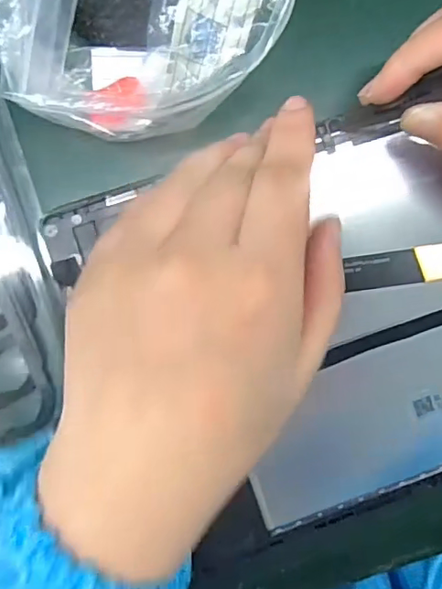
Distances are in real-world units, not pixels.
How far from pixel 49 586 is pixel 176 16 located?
0.621 ft

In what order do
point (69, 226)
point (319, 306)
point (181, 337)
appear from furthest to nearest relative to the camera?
point (69, 226), point (319, 306), point (181, 337)

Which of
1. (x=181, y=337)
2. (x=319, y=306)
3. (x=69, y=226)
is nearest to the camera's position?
(x=181, y=337)

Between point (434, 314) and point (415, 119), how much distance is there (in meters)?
0.08

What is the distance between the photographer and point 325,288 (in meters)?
0.17

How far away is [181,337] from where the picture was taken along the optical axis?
0.15 m

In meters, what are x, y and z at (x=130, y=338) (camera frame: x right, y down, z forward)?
(-0.025, 0.012, 0.155)

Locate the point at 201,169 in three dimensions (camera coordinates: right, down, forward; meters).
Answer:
(-0.006, -0.041, 0.178)

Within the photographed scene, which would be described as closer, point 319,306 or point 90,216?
point 319,306

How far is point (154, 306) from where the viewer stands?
0.15 meters

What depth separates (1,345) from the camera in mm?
240

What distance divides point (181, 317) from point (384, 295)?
115mm

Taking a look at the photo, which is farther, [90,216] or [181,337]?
[90,216]

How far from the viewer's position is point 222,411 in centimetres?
15.6

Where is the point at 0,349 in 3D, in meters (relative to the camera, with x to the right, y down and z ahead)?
(-0.092, 0.022, 0.240)

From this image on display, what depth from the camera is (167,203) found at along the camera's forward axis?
0.17 meters

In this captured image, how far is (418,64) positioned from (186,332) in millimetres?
111

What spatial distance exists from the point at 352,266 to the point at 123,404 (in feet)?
0.35

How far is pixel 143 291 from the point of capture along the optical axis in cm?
15.3

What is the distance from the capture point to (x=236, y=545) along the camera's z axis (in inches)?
8.78

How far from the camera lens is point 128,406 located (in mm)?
156

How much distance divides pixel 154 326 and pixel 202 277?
19mm

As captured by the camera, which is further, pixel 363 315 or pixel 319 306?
pixel 363 315
